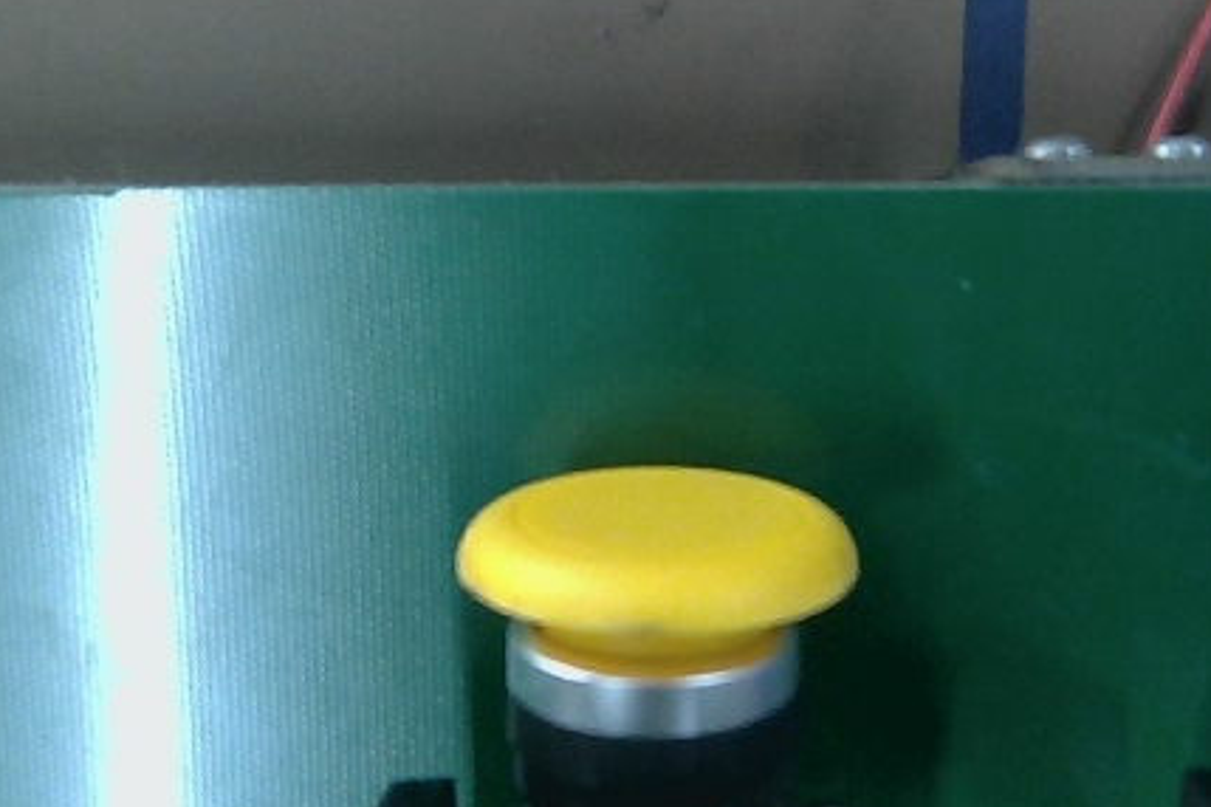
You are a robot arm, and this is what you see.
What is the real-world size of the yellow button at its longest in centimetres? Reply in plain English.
End to end, the yellow button spans about 4.0 cm.

